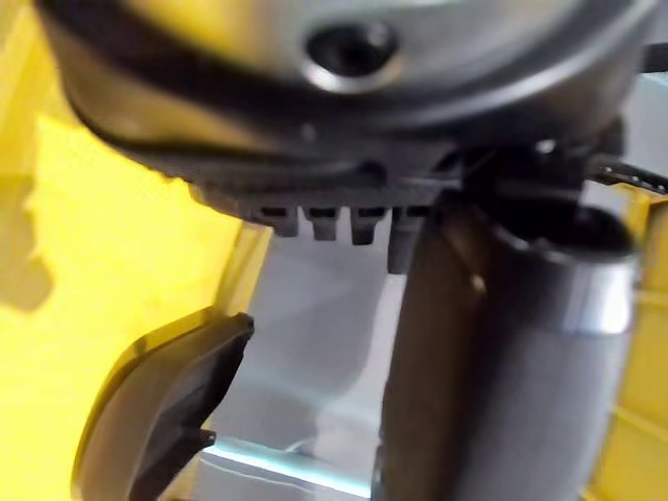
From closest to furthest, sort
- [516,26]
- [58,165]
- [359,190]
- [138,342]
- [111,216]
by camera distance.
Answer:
[516,26] < [359,190] < [58,165] < [111,216] < [138,342]

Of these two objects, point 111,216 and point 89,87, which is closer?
point 89,87

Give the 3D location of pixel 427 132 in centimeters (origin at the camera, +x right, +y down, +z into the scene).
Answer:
(1.2, -2.1, 4.8)

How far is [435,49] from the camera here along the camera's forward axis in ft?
0.139

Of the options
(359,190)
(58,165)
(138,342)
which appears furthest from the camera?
(138,342)

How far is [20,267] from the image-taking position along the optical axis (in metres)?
0.125

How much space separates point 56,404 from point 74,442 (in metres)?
0.045

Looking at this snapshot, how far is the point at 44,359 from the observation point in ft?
0.500

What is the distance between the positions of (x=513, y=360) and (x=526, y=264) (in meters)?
0.015

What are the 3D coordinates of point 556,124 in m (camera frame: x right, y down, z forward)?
(0.033, -0.023, 0.049)

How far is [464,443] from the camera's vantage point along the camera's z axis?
5.3 cm

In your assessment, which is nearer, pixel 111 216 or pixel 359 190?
pixel 359 190

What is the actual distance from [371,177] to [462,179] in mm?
17

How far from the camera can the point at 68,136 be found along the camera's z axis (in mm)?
128

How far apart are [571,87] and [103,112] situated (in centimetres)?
7.1

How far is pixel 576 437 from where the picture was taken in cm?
4.8

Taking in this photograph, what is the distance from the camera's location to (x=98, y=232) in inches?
6.49

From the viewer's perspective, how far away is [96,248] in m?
0.168

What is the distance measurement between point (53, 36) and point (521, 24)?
64 mm

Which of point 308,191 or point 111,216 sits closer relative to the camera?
point 308,191

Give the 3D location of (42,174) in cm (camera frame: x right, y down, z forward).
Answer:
(-12.1, -3.7, 12.2)

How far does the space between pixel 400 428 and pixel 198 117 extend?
0.071 m

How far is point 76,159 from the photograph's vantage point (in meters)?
0.137
